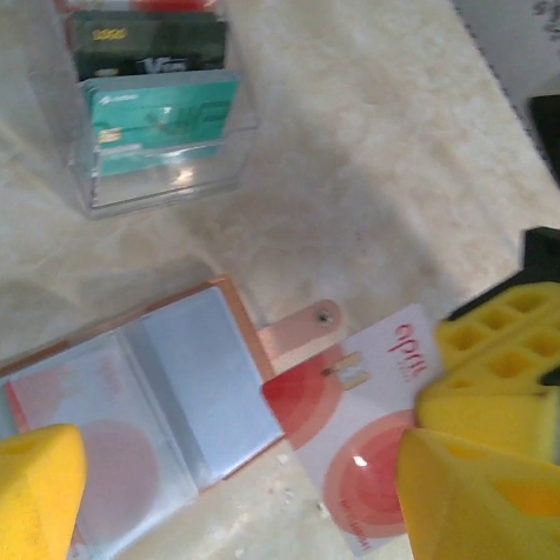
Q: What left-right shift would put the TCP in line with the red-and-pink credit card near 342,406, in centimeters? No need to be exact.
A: 3 to the right
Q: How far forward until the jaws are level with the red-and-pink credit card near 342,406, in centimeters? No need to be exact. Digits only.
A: 4
